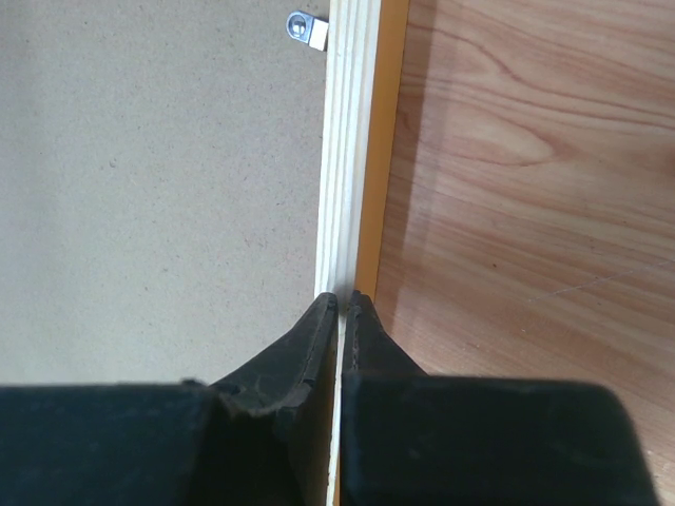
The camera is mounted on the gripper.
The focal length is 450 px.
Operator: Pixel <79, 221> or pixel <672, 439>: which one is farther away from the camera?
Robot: pixel <79, 221>
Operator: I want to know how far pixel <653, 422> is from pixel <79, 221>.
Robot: 25.4 cm
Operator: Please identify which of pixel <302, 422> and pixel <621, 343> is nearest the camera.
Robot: pixel <302, 422>
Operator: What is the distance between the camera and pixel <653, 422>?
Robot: 13.1 cm
